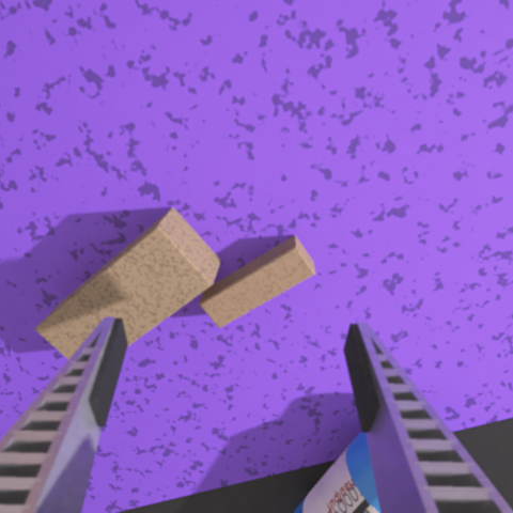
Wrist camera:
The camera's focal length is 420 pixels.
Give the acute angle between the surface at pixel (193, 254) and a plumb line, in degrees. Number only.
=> 1
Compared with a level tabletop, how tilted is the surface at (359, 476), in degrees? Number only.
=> 64
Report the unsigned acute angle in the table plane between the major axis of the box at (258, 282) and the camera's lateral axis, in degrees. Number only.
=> 34
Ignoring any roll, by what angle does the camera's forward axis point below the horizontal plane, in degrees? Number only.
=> 67
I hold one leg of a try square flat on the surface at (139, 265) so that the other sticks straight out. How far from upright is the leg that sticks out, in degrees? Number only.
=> 0
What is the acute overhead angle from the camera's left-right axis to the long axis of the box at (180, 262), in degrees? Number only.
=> 39
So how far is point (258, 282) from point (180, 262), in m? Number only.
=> 0.04
